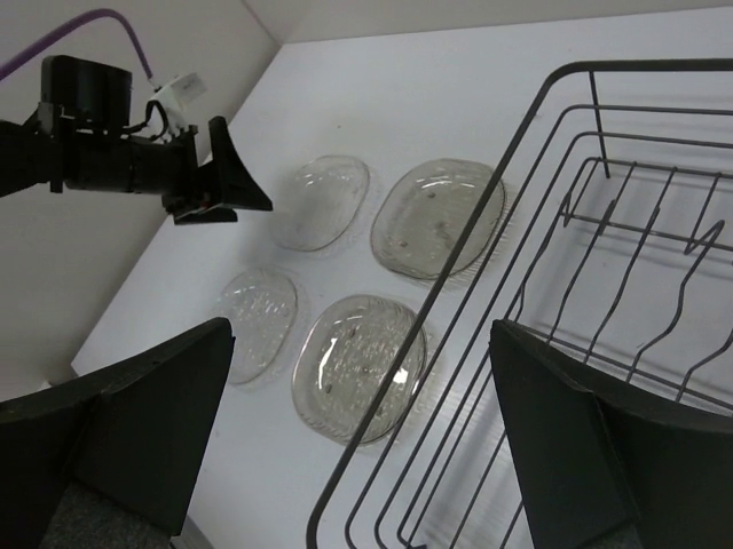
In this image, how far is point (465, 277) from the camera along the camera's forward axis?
1.454ft

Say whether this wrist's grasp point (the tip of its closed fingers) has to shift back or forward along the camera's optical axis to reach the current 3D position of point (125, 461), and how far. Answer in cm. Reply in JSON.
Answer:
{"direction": "back", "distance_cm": 6.2}

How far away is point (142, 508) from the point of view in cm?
9.3

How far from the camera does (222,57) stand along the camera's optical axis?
32.04 inches

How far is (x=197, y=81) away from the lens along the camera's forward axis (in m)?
0.513

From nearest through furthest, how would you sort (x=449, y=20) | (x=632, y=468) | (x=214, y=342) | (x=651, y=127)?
1. (x=632, y=468)
2. (x=214, y=342)
3. (x=651, y=127)
4. (x=449, y=20)

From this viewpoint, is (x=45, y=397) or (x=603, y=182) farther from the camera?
(x=603, y=182)

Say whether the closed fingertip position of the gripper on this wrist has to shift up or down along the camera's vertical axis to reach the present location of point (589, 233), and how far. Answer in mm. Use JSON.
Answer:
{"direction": "up", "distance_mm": 52}

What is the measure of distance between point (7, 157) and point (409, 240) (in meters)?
0.369

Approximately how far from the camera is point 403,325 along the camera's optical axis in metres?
0.452

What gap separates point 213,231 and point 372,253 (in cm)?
31.6

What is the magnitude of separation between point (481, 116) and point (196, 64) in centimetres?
54.1

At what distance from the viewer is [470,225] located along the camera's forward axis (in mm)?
331

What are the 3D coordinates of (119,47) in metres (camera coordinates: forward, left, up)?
(0.692, 0.400, 0.349)

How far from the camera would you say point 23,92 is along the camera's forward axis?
62.2cm

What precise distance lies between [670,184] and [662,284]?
9.5 centimetres

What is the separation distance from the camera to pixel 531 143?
47.5 cm

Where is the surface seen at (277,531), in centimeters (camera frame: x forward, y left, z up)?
(42.2, 9.4, -24.7)

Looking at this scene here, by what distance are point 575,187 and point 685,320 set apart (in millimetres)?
157

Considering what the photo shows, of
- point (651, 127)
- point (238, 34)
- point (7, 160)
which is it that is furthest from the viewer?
point (238, 34)

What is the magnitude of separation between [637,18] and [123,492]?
601 millimetres

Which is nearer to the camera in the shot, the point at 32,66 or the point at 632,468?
the point at 632,468

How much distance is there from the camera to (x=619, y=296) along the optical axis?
0.339 meters

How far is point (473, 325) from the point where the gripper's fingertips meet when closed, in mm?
285

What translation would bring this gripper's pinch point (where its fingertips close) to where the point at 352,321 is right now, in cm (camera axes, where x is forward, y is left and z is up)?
(33.7, 2.0, -3.6)

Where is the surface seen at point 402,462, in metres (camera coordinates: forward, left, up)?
(0.391, -0.023, -0.167)
